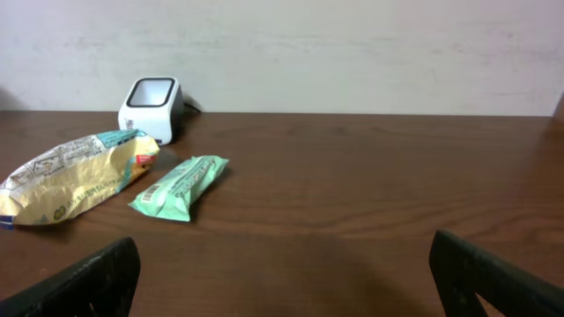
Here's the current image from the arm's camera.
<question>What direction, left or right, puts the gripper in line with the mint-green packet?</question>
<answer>For the mint-green packet, it's left.</answer>
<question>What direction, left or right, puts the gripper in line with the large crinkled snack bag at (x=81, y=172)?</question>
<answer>For the large crinkled snack bag at (x=81, y=172), it's left.</answer>
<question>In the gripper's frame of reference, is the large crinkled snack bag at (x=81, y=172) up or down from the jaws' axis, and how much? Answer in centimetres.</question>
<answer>In the gripper's own frame, the vertical correction needed to align with the large crinkled snack bag at (x=81, y=172) is 8.8 centimeters down.</answer>
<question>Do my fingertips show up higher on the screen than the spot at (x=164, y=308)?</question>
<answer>Yes.</answer>
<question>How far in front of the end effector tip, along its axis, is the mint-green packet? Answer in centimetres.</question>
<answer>Close to 20.4 centimeters.</answer>
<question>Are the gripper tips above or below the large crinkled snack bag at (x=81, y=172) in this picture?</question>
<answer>In the picture, the gripper tips are below the large crinkled snack bag at (x=81, y=172).</answer>
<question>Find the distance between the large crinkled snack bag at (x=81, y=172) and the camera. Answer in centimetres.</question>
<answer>The large crinkled snack bag at (x=81, y=172) sits about 34.4 centimeters away.</answer>
